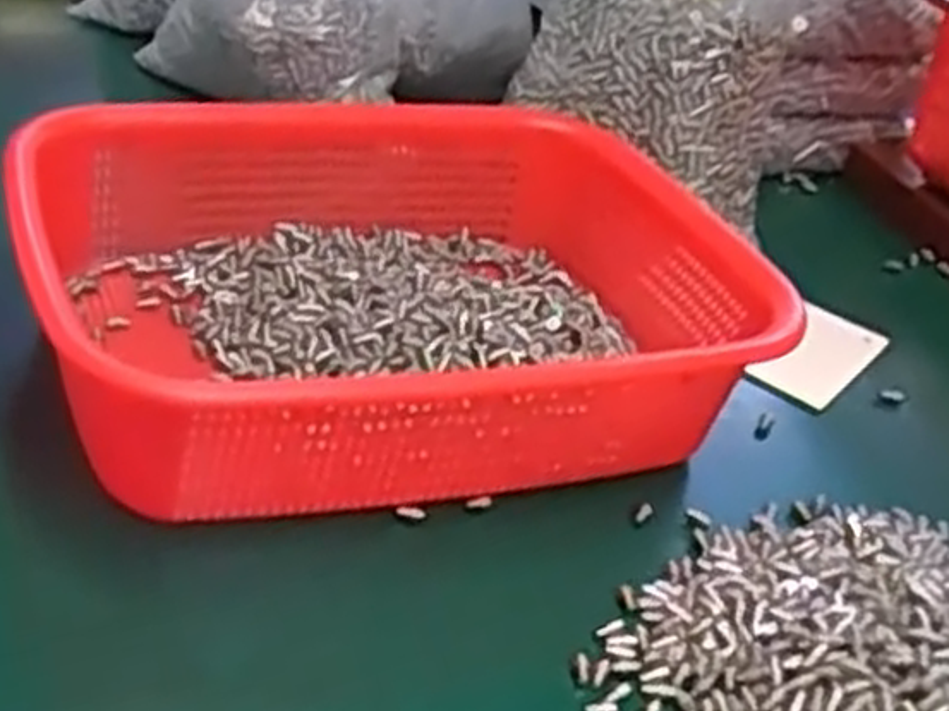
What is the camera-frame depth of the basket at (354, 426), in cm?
49.9
